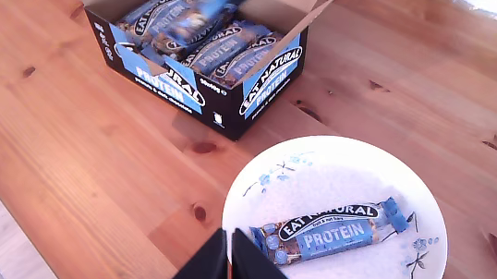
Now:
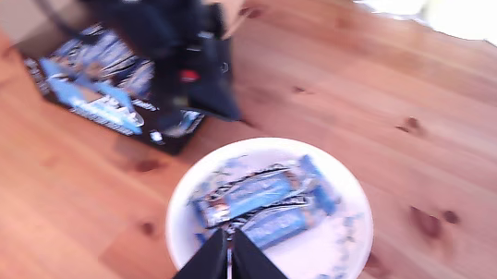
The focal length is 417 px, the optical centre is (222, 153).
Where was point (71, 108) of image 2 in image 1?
[135, 77]
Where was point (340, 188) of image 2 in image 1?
[414, 204]
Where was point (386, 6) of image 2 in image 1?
[487, 3]
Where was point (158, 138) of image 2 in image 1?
[218, 120]
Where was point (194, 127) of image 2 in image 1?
[256, 114]
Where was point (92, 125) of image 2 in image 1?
[154, 97]
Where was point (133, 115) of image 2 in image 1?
[195, 93]
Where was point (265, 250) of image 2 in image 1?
[321, 257]
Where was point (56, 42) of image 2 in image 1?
[126, 8]
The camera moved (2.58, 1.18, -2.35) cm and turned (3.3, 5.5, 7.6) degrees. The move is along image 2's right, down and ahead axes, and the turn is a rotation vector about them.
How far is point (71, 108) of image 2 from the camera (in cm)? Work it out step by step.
Same point in image 1: (135, 77)
Lens distortion: small
Without the rotation = (135, 77) rotated by (-3.3, -5.5, -7.6) degrees = (85, 115)
Shift in x = 85 − 71 = 14 px
Pixels from centre = 85 − 222 = -137 px
Depth = (focal length × move right − pixels from centre × move ahead) / shift = (417 × 2.58 − (-137) × (-2.35)) / 14 = (1075.86 − 321.95) / 14 = 753.91 / 14 = 53.9 cm
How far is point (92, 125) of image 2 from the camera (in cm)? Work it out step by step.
Same point in image 1: (154, 97)
Lens distortion: small
Without the rotation = (154, 97) rotated by (-3.3, -5.5, -7.6) degrees = (107, 133)
Shift in x = 107 − 92 = 15 px
Pixels from centre = 107 − 222 = -115 px
Depth = (focal length × move right − pixels from centre × move ahead) / shift = (417 × 2.58 − (-115) × (-2.35)) / 15 = (1075.86 − 270.25) / 15 = 805.61 / 15 = 53.7 cm
